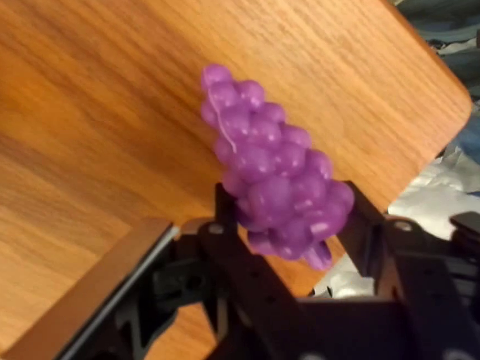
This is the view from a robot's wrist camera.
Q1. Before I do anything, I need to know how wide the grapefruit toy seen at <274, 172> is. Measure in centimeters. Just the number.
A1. 3.6

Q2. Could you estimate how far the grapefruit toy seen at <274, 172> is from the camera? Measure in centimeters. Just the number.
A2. 14.4

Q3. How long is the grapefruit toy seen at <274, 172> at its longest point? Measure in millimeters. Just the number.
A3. 78

